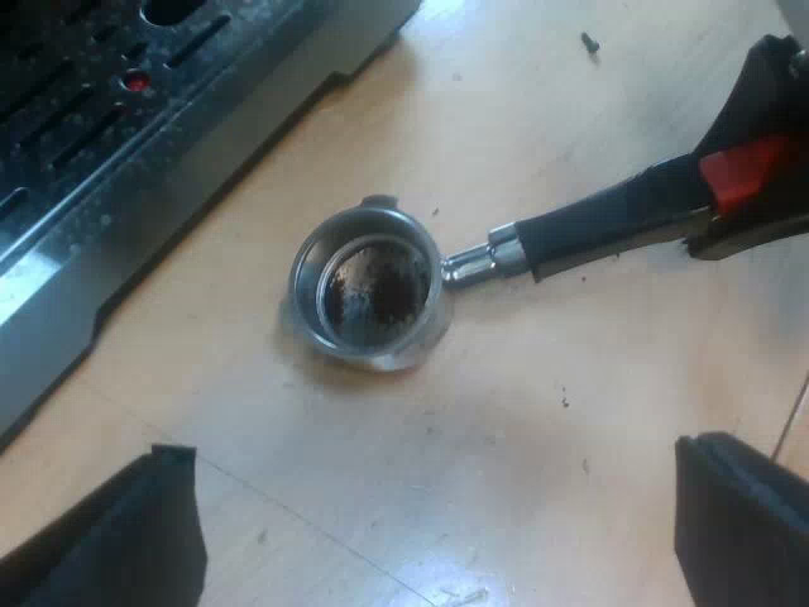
[request] which way does the straight dark handle at (x=607, y=221) need to move to get to the metal holder at (x=367, y=291)? left or right?
[reply] Left
[request] Measured against the espresso machine at (x=127, y=127), does the metal holder at (x=367, y=291) sit left or right in the frame?
[reply] Right
[request] Regarding the picture, is the straight dark handle at (x=607, y=221) down or up from the espresso machine at (x=127, y=127)?
[reply] Down
[request] At a 1 cm opening, is the straight dark handle at (x=607, y=221) too wide for the gripper fingers? Yes or no?
[reply] Yes
[request] In screen terms, is the metal holder at (x=367, y=291) up or down from the espresso machine at (x=127, y=127)?
[reply] Down
